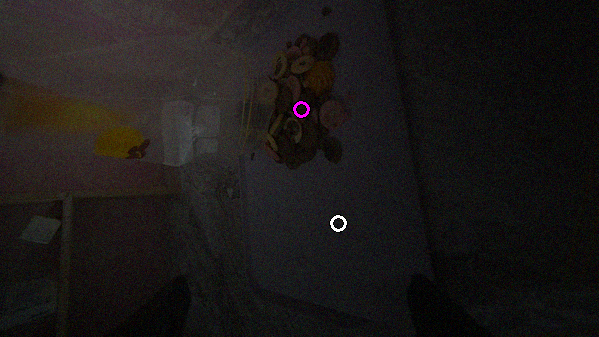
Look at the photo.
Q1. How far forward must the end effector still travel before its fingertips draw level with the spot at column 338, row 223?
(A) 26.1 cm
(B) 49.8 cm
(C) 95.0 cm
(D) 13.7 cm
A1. (D)

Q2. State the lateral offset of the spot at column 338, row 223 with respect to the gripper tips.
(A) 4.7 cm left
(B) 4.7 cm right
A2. (B)

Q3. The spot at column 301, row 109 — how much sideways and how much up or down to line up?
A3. 0.5 cm right; 1.6 cm up

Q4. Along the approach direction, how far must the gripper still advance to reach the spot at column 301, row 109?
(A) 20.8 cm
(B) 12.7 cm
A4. (A)

